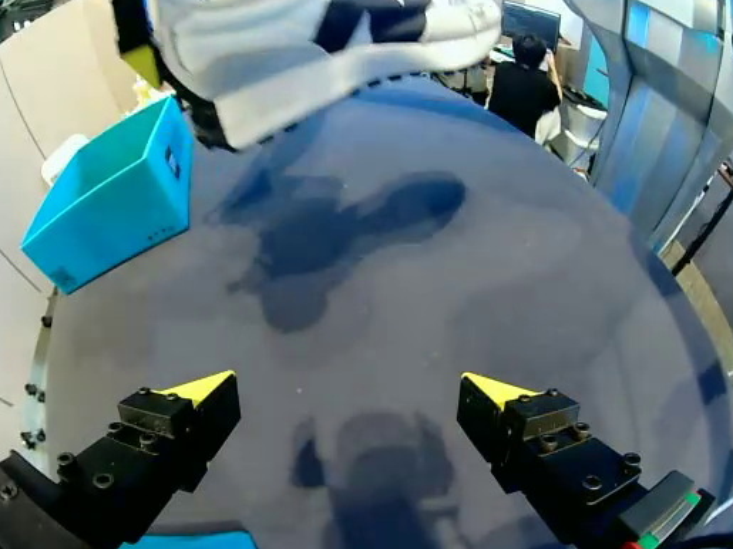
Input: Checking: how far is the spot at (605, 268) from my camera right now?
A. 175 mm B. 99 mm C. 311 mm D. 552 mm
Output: C
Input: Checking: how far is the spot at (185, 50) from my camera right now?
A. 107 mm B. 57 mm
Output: A
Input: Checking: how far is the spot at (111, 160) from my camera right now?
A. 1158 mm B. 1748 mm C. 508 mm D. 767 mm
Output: C
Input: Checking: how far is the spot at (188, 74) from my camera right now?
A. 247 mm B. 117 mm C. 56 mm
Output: B
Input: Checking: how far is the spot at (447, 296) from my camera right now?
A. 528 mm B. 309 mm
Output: B
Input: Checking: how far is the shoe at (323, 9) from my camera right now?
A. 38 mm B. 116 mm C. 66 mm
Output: B
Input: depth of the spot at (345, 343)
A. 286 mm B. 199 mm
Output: A
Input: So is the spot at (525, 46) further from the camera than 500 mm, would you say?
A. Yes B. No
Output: A
